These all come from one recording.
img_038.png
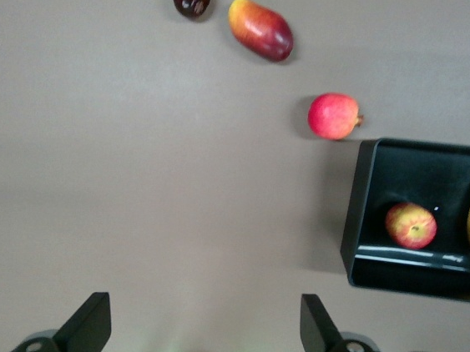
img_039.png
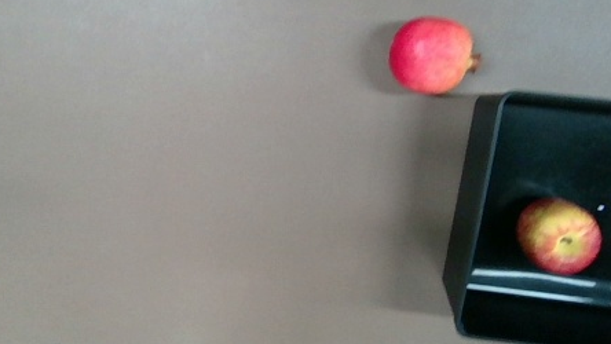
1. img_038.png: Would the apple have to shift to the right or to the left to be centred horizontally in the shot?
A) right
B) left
B
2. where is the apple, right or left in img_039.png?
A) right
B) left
A
